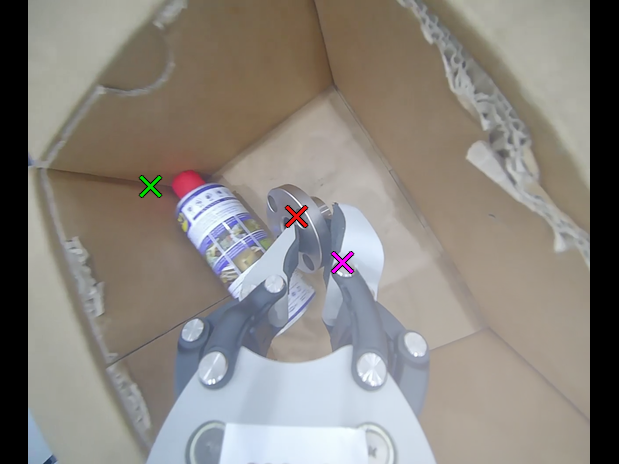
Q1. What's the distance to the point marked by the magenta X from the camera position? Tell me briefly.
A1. I'd estimate 86 mm.

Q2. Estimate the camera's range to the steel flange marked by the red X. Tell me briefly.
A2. 130 mm.

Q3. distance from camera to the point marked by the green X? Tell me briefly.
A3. Approximately 218 mm.

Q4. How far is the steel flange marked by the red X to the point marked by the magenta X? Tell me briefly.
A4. About 52 mm apart.

